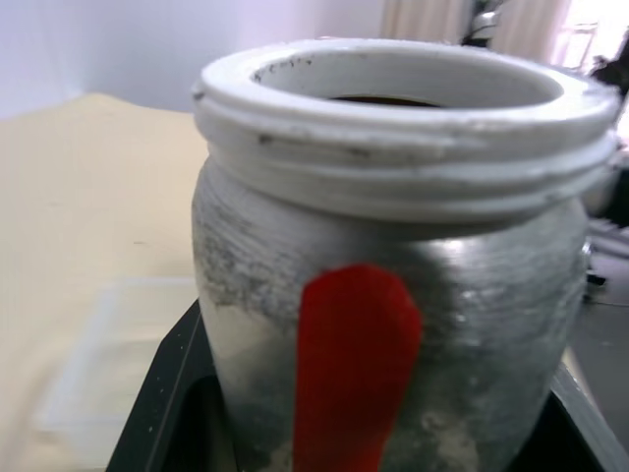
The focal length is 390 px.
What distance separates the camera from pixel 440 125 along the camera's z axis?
0.157 feet

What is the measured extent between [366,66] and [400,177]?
0.029 metres

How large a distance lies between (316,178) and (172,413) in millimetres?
40

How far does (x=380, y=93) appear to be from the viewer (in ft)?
0.227

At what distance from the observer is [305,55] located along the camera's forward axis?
6.3cm

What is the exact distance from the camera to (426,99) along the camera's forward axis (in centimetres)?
6.9

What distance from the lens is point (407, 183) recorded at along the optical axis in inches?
1.95

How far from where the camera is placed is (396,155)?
0.156 ft

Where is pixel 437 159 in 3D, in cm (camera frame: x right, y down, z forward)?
(1.5, -1.0, 4.8)

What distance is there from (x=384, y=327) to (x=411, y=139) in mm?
25

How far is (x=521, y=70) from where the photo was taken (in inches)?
2.42

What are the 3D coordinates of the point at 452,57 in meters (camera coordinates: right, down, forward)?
(0.023, -0.030, 0.065)

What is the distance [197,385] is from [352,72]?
58 millimetres

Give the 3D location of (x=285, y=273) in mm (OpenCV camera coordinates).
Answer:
(-4, 5, 54)

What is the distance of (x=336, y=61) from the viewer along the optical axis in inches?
2.59

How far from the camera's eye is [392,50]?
66 mm
